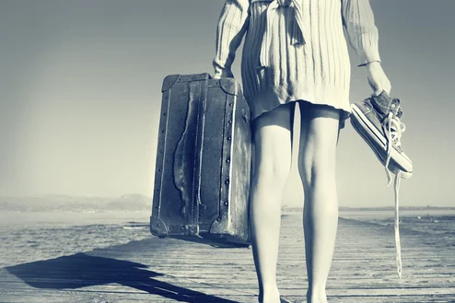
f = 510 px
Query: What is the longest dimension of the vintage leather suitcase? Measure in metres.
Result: about 0.47 metres
